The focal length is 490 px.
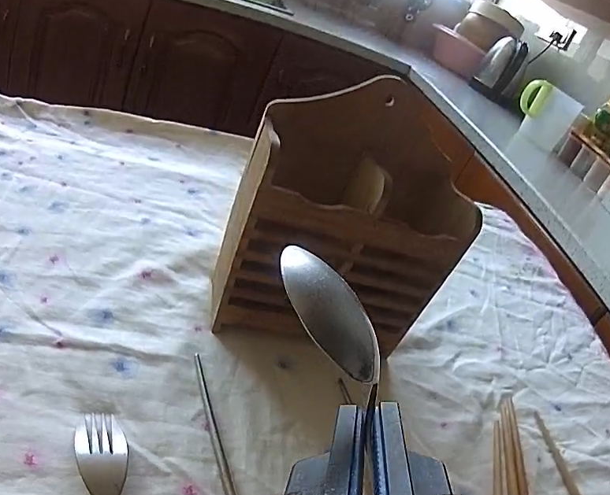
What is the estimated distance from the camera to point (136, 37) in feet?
3.661

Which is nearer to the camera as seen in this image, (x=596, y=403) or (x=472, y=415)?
(x=472, y=415)

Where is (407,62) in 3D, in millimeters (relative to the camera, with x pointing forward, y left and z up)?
(1288, -275, 529)

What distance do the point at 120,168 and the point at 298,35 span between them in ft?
2.953

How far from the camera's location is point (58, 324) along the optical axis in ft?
0.910

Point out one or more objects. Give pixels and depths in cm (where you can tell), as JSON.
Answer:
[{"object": "grey counter", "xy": [583, 202]}, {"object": "wooden utensil holder", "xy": [343, 230], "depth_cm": 28.9}, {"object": "metal spoon", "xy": [329, 312], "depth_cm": 14.3}]

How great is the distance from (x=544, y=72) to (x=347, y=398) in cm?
161.4

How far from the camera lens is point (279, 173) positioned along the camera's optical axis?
0.319 metres

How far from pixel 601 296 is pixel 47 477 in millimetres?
662

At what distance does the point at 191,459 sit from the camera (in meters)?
0.241

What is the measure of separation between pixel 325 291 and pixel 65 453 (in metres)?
0.174

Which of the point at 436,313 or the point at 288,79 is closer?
the point at 436,313

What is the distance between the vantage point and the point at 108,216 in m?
0.377

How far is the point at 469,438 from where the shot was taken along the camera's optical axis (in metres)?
0.327

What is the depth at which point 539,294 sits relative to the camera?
1.832ft

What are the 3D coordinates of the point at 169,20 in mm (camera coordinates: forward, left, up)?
(1106, 354, 577)

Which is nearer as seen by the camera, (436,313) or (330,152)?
(330,152)

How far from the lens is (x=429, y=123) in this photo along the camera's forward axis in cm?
112.6
